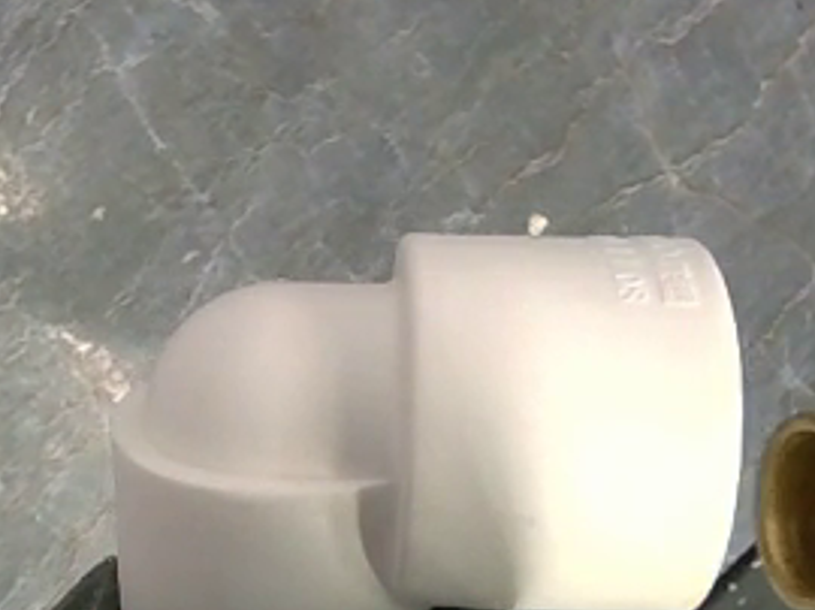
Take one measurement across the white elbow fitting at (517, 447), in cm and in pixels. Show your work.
Physical span ≈ 6.4 cm
Opposite edges: (119, 575), (737, 377)
Span in pixels = √((737 - 119)² + (575 - 377)²) = 649 px
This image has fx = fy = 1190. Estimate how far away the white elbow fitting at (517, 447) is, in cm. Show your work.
Depth = focal length · physical span / span in pixels = 1190 · 6.4 / 649 = 11.7 cm
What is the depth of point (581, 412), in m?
0.107
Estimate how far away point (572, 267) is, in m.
0.114
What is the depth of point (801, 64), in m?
0.394
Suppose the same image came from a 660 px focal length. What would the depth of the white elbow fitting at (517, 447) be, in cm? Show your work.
Depth = focal length · physical span / span in pixels = 660 · 6.4 / 649 = 6.5 cm
